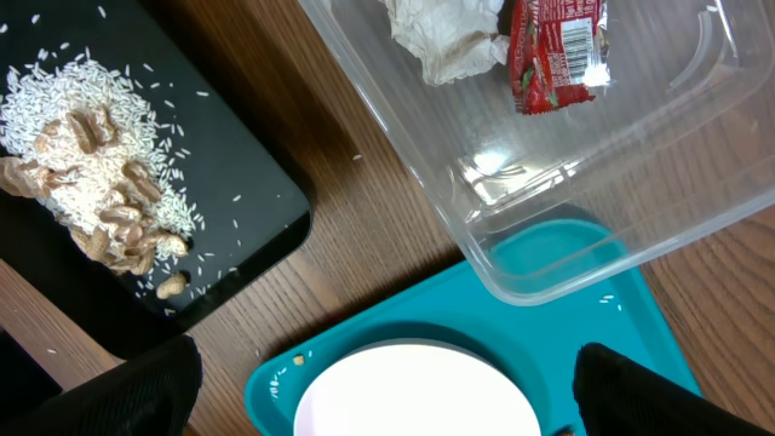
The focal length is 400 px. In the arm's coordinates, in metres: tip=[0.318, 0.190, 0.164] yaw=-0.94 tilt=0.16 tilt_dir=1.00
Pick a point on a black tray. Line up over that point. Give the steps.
Black tray: at (230, 168)
Spot straight below the gripper: (402, 189)
Offset right in the picture ≈ -0.114 m
Offset up in the picture ≈ 0.012 m
Picture right, in the arm's axes = (cos(yaw), sin(yaw)) = (cos(-0.94), sin(-0.94)) = (0.590, -0.808)
Picture up, in the arm's axes = (-sin(yaw), cos(yaw)) = (0.808, 0.590)
Move = offset right × picture right + offset up × picture up = -0.114 × (0.590, -0.808) + 0.012 × (0.808, 0.590) = (-0.058, 0.099) m
Target = tip + move = (0.318, 0.190) + (-0.058, 0.099) = (0.260, 0.289) m
Length of the move = √((-0.058)² + 0.099²) = 0.115 m
Lined up to begin with (within 0.02 m)? 0.115 ≥ 0.02, so no
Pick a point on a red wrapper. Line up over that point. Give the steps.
Red wrapper: at (558, 50)
Spot straight below the gripper: (402, 189)
Offset right in the picture ≈ 0.081 m
Offset up in the picture ≈ 0.083 m
Picture right, in the arm's axes = (cos(yaw), sin(yaw)) = (cos(-0.94), sin(-0.94)) = (0.590, -0.808)
Picture up, in the arm's axes = (-sin(yaw), cos(yaw)) = (0.808, 0.590)
Move = offset right × picture right + offset up × picture up = 0.081 × (0.590, -0.808) + 0.083 × (0.808, 0.590) = (0.115, -0.016) m
Target = tip + move = (0.318, 0.190) + (0.115, -0.016) = (0.433, 0.174) m
Length of the move = √(0.115² + (-0.016)²) = 0.116 m
Lined up to begin with (within 0.02 m)? 0.116 ≥ 0.02, so no
